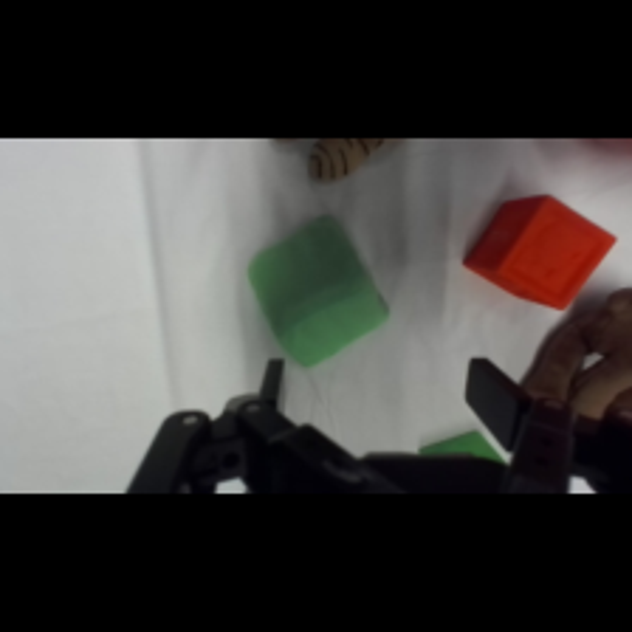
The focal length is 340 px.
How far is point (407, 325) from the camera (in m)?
0.288
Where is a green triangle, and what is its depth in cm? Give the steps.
Pixel: (317, 289)
Edges: (266, 321), (362, 263)
Size in pixels = sqrt((362 - 266)^2 + (321 - 263)^2) = 112 px
Actual size ≈ 7.4 cm
Depth = focal length * actual size / size in pixels = 340 * 7.4 / 112 = 22.5 cm
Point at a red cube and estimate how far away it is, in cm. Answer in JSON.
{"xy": [540, 249], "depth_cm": 22.2}
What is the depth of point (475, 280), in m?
0.279
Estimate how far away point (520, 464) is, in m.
0.079
